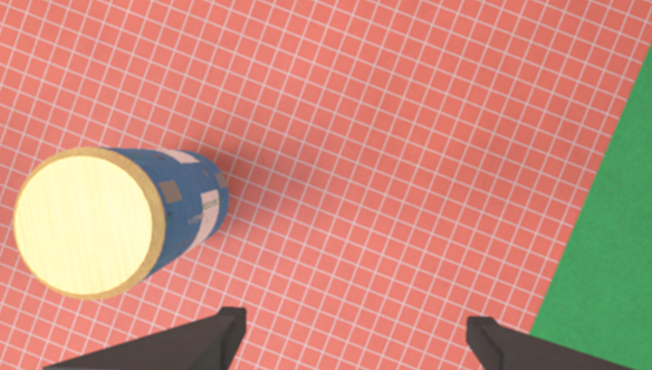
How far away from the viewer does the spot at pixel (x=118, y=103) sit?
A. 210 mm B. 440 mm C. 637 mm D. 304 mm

D

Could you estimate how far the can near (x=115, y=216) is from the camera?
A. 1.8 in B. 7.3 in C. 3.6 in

B

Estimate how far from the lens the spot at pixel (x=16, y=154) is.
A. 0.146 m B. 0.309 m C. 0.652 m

B

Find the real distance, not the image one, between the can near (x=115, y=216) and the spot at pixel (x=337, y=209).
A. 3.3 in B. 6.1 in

B

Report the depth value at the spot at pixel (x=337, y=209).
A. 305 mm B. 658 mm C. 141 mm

A

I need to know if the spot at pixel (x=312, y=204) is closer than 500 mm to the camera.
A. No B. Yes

B

